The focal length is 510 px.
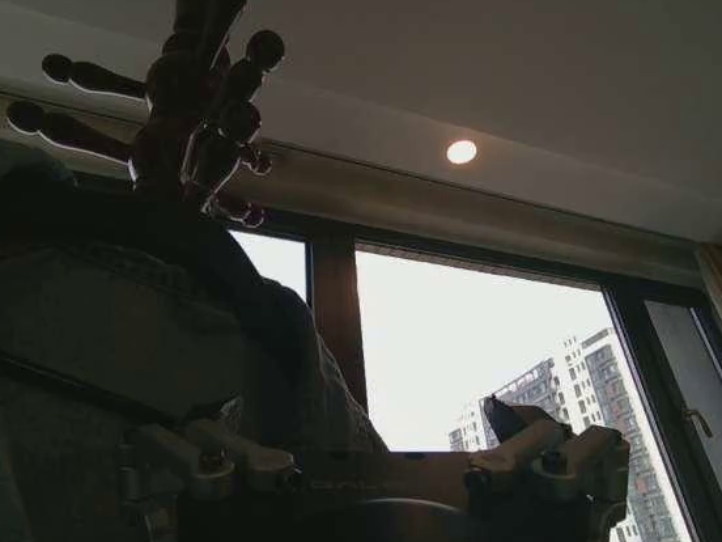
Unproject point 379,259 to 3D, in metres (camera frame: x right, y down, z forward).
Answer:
(0.063, -0.036, 1.686)

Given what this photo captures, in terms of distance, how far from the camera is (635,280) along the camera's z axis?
2060mm

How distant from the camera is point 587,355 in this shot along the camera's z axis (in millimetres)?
1787

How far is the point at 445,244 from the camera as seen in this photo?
5.901ft

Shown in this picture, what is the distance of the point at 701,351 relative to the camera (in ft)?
6.584

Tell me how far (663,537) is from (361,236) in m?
1.302

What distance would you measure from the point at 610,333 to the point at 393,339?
0.884 metres

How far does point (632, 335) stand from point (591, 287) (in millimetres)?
227

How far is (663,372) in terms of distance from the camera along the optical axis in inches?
73.80

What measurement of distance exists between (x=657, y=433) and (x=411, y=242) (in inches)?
41.37

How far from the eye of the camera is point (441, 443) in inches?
55.38

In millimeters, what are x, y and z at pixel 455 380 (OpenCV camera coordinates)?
(286, 329, 1538)

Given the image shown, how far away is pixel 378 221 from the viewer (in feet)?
5.627

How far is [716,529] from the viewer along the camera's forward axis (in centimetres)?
158.7

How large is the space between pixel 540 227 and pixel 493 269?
0.739ft

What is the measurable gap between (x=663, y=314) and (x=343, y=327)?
4.502 feet

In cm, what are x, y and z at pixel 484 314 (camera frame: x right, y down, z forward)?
(41.0, 14.6, 170.7)

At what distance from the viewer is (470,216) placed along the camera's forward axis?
1.735 meters
